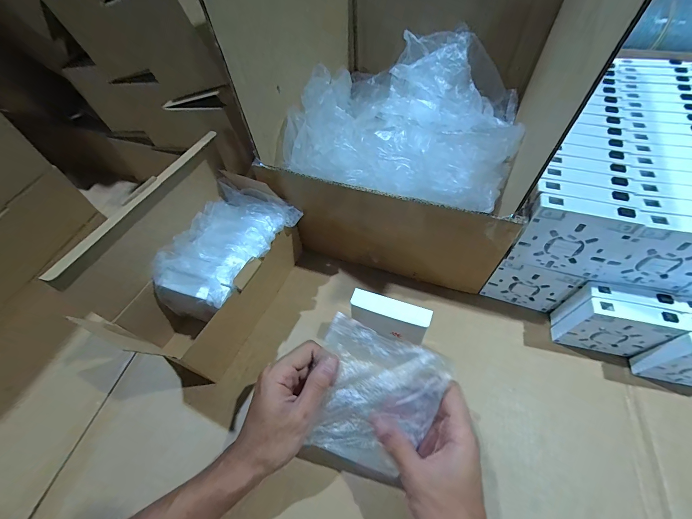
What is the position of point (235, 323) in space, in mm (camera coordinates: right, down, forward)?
(-140, 81, 394)

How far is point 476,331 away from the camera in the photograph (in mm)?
402

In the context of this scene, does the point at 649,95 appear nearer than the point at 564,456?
No

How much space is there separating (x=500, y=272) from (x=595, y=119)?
0.205 m

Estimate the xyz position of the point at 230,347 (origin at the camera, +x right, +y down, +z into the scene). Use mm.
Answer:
(-145, 110, 390)

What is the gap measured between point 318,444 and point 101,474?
235mm

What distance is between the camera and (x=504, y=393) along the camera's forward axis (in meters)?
0.359

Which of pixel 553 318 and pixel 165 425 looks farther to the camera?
pixel 553 318

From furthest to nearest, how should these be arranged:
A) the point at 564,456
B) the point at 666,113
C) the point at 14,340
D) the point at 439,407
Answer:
the point at 14,340
the point at 666,113
the point at 564,456
the point at 439,407

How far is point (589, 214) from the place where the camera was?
28.9cm

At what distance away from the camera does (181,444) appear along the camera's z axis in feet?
1.125

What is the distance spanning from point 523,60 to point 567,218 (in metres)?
0.295

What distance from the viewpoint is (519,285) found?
1.290 ft

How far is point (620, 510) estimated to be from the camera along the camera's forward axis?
0.978 ft

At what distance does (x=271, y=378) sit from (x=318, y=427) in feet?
0.213

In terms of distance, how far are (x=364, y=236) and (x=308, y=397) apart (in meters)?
0.208

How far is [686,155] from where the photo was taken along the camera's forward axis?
0.325 meters

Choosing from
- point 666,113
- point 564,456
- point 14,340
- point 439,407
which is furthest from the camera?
point 14,340

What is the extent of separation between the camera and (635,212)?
0.282m

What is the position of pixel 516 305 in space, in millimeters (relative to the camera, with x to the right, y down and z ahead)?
(232, 63, 424)

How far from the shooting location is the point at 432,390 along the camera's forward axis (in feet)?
0.939

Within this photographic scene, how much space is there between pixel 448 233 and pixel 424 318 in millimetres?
102

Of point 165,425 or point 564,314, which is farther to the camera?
point 564,314
